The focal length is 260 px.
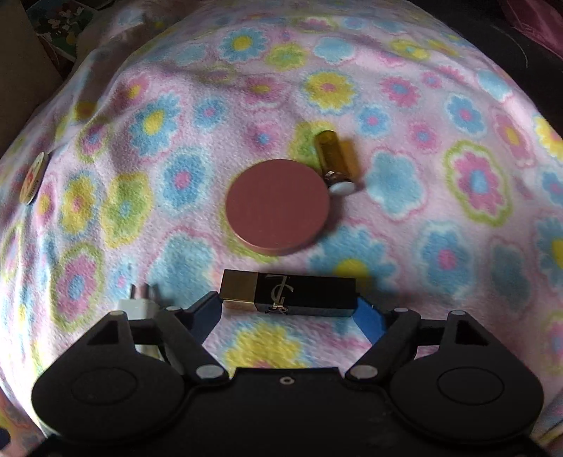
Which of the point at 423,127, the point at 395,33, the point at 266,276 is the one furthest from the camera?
the point at 395,33

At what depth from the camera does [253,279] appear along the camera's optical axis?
0.131 m

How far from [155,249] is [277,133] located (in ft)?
0.456

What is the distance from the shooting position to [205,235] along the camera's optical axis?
186 millimetres

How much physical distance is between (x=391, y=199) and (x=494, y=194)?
0.316 feet

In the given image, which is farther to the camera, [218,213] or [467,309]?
[218,213]

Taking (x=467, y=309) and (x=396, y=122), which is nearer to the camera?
(x=467, y=309)

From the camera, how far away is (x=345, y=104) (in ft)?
0.711

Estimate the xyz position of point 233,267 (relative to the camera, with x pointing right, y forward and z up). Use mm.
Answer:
(-38, 175, -24)

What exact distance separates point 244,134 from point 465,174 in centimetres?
19.1

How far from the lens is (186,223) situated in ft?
0.629

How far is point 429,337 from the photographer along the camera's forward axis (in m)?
0.083

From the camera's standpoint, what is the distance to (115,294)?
0.171m

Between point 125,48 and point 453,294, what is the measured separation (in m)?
0.622

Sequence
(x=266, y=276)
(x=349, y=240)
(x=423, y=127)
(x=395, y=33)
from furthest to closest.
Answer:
(x=395, y=33)
(x=423, y=127)
(x=349, y=240)
(x=266, y=276)

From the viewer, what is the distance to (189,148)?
21.3 centimetres

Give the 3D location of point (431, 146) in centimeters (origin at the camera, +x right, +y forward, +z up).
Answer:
(12.2, 19.3, 7.4)

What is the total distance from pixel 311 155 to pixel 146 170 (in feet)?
0.495

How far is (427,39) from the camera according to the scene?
255 millimetres

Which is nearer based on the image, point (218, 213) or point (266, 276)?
point (266, 276)

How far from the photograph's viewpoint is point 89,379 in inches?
1.66

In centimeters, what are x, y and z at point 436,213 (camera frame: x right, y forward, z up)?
(11.1, 17.5, 1.4)

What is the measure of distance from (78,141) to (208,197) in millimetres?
179
